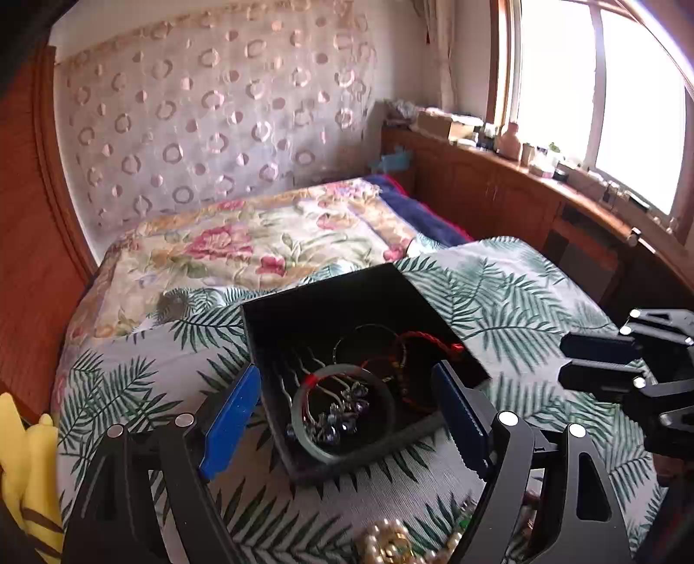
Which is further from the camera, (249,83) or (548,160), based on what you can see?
(249,83)

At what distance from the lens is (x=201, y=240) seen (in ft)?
3.08

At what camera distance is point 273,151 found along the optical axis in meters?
1.68

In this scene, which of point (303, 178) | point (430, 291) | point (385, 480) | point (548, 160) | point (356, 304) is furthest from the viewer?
point (303, 178)

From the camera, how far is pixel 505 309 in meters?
0.26

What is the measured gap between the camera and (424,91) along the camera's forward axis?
1.66m

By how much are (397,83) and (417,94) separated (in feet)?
0.70

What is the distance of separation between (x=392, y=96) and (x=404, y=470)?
2.36 m

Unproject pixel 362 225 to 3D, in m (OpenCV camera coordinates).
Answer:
(0.060, -0.264, 0.989)

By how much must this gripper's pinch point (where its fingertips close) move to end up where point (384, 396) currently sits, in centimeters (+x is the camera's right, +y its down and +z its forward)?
(2.7, 3.6, 4.7)

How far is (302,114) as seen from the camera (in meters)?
1.58

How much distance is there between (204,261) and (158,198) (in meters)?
1.23

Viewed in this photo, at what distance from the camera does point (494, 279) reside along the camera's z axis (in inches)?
11.86

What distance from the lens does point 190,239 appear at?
37.30 inches

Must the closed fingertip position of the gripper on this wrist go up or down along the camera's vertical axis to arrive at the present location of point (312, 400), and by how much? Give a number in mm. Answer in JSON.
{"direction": "down", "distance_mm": 41}

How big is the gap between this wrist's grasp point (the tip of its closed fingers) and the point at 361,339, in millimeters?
95

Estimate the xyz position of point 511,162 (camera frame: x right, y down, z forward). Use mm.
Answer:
(925, -743, 1151)

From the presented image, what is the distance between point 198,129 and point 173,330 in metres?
1.78

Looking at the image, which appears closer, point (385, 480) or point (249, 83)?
point (385, 480)

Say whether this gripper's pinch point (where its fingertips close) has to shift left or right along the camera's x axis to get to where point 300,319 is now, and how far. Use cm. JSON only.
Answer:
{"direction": "left", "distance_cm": 3.6}

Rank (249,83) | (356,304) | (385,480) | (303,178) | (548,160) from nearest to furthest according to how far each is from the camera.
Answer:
1. (385,480)
2. (356,304)
3. (548,160)
4. (249,83)
5. (303,178)

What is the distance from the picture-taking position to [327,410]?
0.18 m

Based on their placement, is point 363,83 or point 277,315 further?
point 363,83

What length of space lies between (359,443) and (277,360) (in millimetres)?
92

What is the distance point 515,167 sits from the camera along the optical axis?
42.35 inches

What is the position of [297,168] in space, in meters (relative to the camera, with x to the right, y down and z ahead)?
(-0.374, -0.966, 1.842)

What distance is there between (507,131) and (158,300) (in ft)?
6.13
